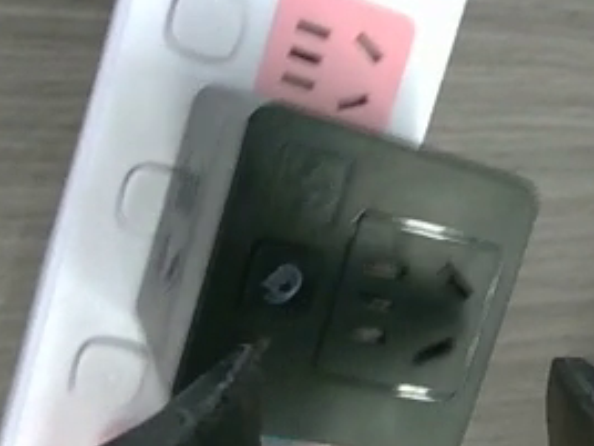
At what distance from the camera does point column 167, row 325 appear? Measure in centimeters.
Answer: 17.0 cm
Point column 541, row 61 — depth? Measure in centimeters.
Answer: 25.4 cm
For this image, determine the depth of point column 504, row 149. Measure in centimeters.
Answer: 25.6 cm
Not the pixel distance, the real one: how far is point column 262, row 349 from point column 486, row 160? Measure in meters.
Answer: 0.125 m
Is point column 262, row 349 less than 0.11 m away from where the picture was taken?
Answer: No
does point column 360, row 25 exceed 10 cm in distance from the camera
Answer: Yes
